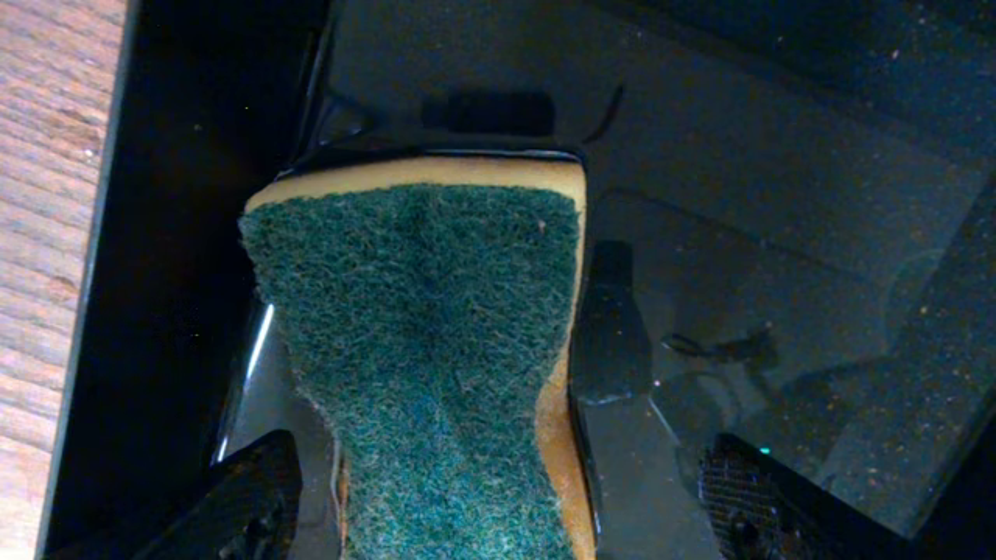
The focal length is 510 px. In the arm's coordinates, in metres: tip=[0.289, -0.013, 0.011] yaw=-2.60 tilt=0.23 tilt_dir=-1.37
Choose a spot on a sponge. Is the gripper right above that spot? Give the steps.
Sponge: at (416, 251)
Spot straight below the gripper: (496, 459)
Offset right in the image ≈ -0.013 m
Offset up in the image ≈ 0.040 m
Image right, in the arm's axes = (cos(yaw), sin(yaw)) = (cos(-2.60), sin(-2.60)) = (-0.857, -0.516)
Image up, in the arm's axes = (-sin(yaw), cos(yaw)) = (0.516, -0.857)
Move = offset right × image right + offset up × image up = -0.013 × (-0.857, -0.516) + 0.040 × (0.516, -0.857) = (0.032, -0.028) m
New position = tip + move = (0.289, -0.013) + (0.032, -0.028) = (0.321, -0.041) m
Length of the move = √(0.032² + (-0.028)²) = 0.043 m
Lined up (within 0.02 m)? 0.043 ≥ 0.02, so no
